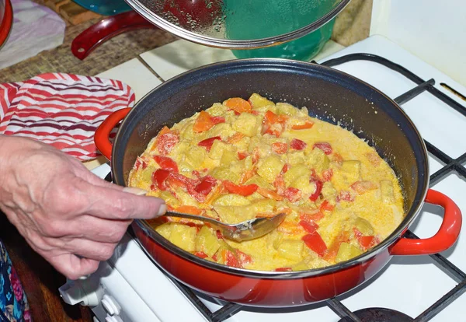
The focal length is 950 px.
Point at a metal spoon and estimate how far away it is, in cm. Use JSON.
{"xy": [229, 229], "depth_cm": 78.1}
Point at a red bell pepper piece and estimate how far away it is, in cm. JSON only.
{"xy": [240, 188], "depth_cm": 85.3}
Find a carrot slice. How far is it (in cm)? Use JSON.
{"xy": [189, 210], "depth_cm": 83.7}
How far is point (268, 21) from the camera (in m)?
0.94
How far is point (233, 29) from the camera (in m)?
0.91
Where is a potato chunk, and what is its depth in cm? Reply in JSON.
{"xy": [231, 200], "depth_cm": 83.3}
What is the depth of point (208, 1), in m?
0.89
